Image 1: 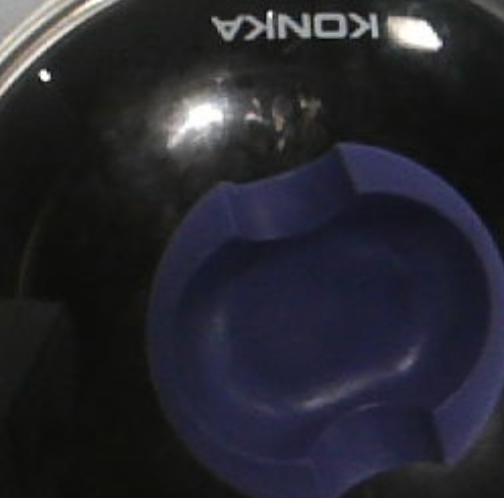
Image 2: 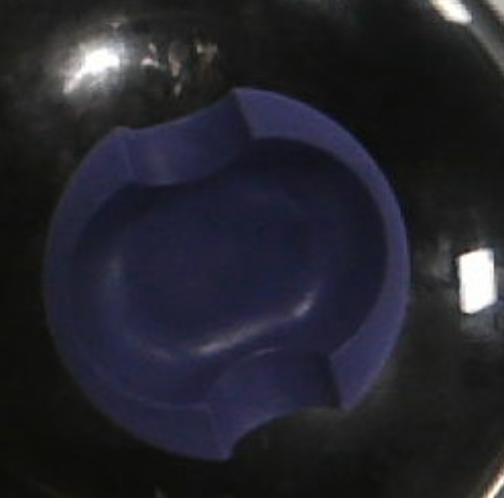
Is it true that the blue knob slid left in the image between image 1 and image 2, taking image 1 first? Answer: Yes.
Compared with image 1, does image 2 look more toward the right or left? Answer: Right.
